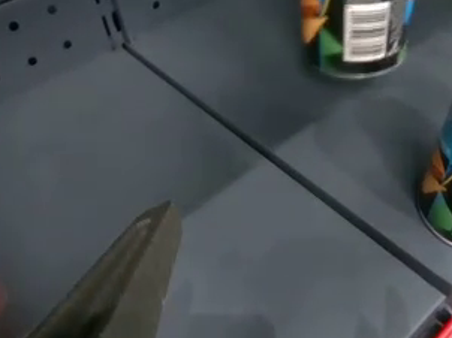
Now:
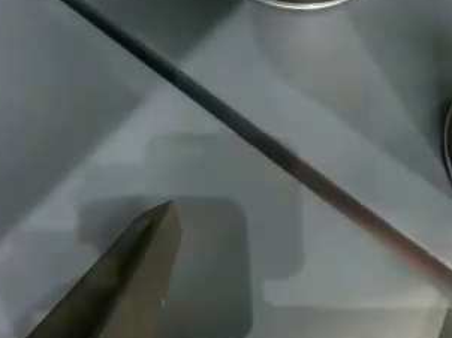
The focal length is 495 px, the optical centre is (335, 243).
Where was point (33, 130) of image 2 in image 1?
[190, 176]
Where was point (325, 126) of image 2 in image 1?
[350, 185]
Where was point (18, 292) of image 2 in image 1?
[175, 253]
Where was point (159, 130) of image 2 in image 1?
[258, 181]
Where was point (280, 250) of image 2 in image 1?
[321, 244]
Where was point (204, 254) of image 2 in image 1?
[278, 243]
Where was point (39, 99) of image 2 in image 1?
[195, 162]
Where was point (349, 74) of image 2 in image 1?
[365, 160]
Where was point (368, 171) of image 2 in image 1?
[373, 208]
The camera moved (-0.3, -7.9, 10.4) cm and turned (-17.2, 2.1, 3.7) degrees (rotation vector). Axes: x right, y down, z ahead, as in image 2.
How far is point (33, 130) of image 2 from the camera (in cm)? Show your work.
Same point in image 1: (190, 176)
Lens distortion: small
Without the rotation = (190, 176) rotated by (17.2, -2.1, -3.7) degrees = (146, 23)
Parallax in x = 146 - 33 = 113 px
Pixels from centre = 146 - 335 = -189 px
Depth = (focal length * move right - pixels from centre * move ahead) / parallax = (495 * (-0.3) - (-189) * 10.4) / 113 = (-148.5 - (-1965.6)) / 113 = 1817.1 / 113 = 16.1 cm
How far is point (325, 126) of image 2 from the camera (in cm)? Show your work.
Same point in image 1: (350, 185)
Lens distortion: small
Without the rotation = (350, 185) rotated by (17.2, -2.1, -3.7) degrees = (323, 24)
Parallax in y = 24 - 126 = -102 px
Pixels from centre = 24 - 243 = -219 px
Depth = (focal length * move down - pixels from centre * move ahead) / parallax = (495 * (-7.9) - (-219) * 10.4) / (-102) = (-3910.5 - (-2277.6)) / (-102) = -1632.9 / (-102) = 16.0 cm
